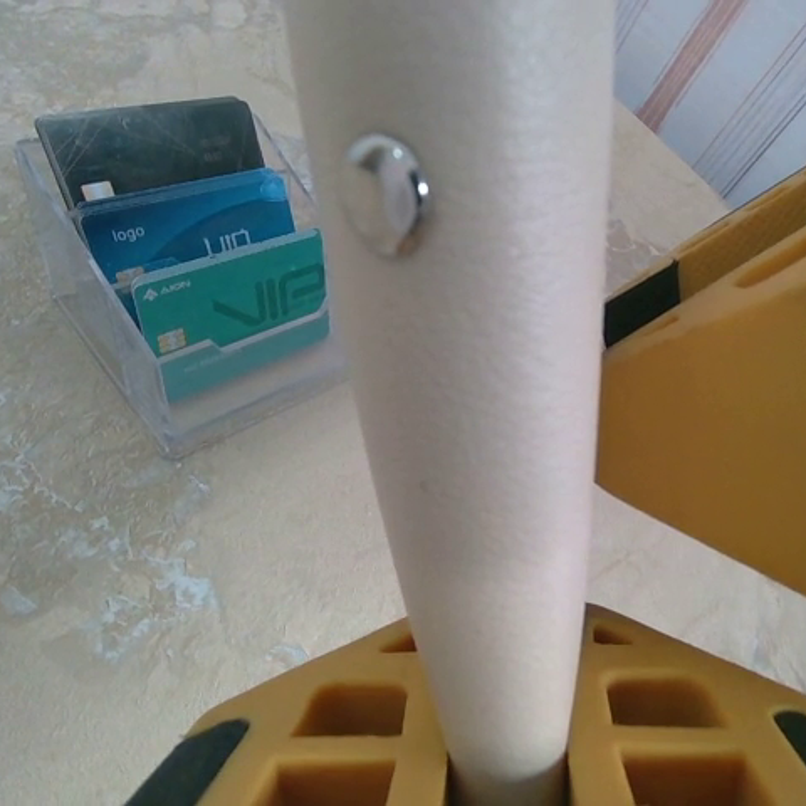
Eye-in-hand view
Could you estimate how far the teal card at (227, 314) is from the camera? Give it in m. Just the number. 0.277
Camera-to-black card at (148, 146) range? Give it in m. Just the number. 0.267
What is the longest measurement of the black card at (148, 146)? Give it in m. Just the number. 0.086
